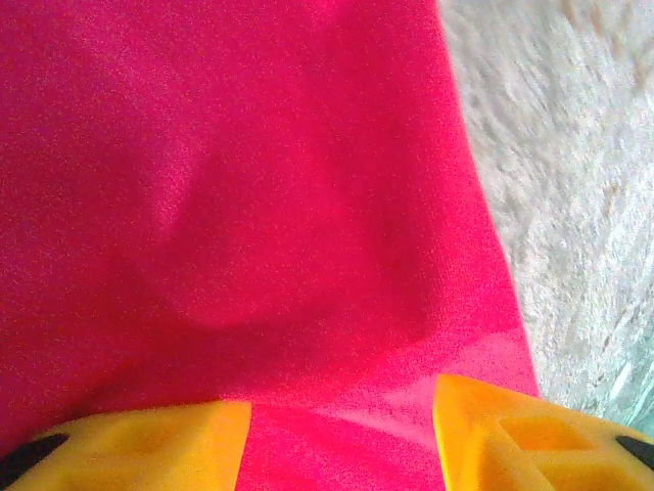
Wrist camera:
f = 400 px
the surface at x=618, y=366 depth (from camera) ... 22 centimeters
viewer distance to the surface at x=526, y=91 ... 9 centimeters
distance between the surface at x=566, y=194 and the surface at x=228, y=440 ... 11 centimeters
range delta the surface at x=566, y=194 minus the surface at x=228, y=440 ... 4 centimeters
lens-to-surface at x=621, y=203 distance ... 14 centimeters
